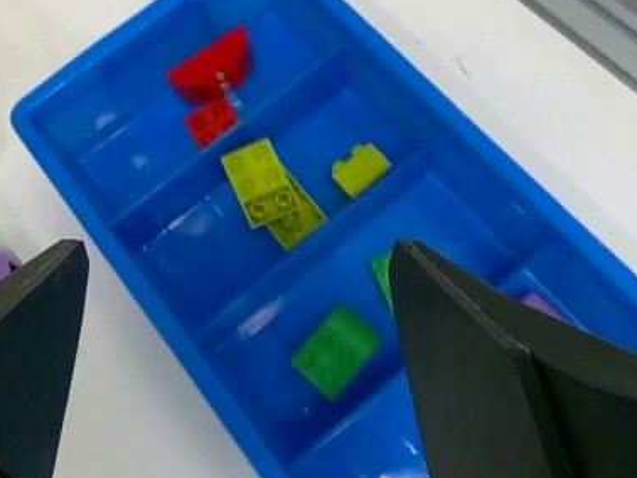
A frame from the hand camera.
> If y counts upward from the bottom of the image, does min(y of the green studded square brick located at x=344, y=344, y of the red lego brick located at x=198, y=79) equal the y of the green studded square brick located at x=344, y=344?
yes
> If this photo were mirrored by mistake, on which side of the green studded square brick located at x=344, y=344 would the red lego brick located at x=198, y=79 appear, right or left?
right
> Which way could the green studded square brick located at x=344, y=344 slide in the image and risk hitting the red lego brick located at x=198, y=79, left or right?
left
> Using top-left origin pixel coordinates, which of the red lego brick located at x=198, y=79 or the green studded square brick located at x=344, y=344 has the minimum vertical coordinate?
the red lego brick
